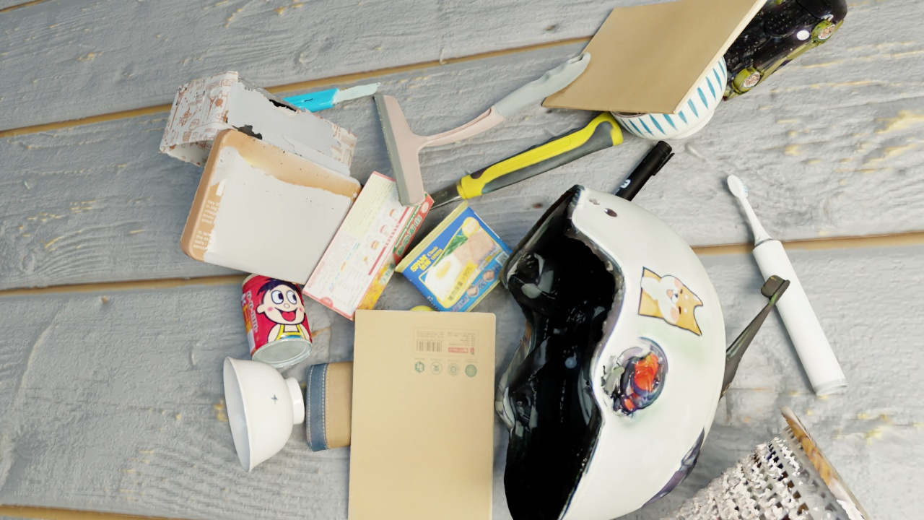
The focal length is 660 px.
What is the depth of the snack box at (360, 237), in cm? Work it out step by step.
Edge pixels: (396, 183), (323, 305)
Real size ≈ 15.3 cm
Size in pixels = √((396 − 323)² + (305 − 183)²) = 142 px
Depth = focal length × real size ÷ size in pixels = 660 × 15.3 ÷ 142 = 71.1 cm
